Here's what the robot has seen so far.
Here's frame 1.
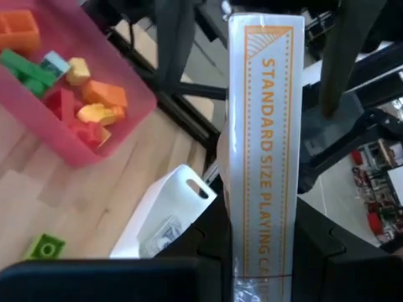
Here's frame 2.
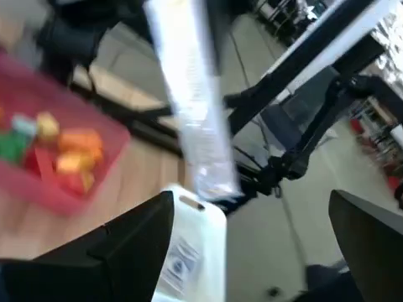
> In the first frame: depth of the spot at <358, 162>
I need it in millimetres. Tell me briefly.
Depth: 5244 mm.
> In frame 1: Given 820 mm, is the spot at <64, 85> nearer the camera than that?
Yes
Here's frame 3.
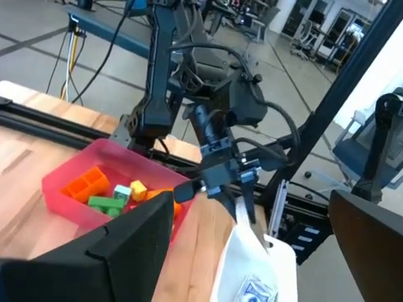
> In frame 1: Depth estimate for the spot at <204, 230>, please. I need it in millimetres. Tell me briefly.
The depth is 72 mm.
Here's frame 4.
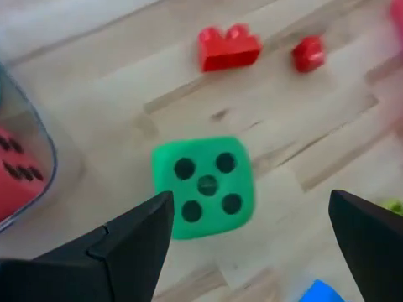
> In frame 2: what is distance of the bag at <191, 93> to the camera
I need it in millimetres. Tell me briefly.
About 116 mm from the camera.
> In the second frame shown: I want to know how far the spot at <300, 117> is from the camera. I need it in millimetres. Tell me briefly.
The camera is 2494 mm from the spot at <300, 117>.
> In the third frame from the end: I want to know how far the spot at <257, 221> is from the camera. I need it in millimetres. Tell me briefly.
2114 mm or so.
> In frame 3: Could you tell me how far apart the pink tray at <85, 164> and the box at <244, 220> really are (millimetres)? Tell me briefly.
I'd say 372 mm.
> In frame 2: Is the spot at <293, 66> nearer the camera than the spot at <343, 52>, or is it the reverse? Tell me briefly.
Going with the spot at <293, 66>.
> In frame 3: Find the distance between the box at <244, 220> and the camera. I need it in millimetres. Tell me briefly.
The box at <244, 220> sits about 438 mm away.
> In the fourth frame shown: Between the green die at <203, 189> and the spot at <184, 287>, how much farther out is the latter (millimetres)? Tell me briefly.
67 mm behind.
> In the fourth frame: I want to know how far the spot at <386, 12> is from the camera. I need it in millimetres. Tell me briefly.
351 mm or so.
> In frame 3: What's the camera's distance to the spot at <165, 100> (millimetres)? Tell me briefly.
Roughly 614 mm from the viewpoint.
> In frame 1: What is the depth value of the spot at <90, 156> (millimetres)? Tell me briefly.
Somewhere near 379 mm.
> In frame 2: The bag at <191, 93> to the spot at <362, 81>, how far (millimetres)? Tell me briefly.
About 597 mm, straight-line.
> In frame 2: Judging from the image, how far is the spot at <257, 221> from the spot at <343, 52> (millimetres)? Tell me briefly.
Roughly 2880 mm in a straight line.
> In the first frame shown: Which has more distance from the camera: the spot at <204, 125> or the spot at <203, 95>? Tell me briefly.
Farther: the spot at <204, 125>
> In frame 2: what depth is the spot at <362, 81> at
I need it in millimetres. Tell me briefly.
That's 572 mm.
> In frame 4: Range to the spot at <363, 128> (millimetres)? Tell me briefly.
About 328 mm from the camera.
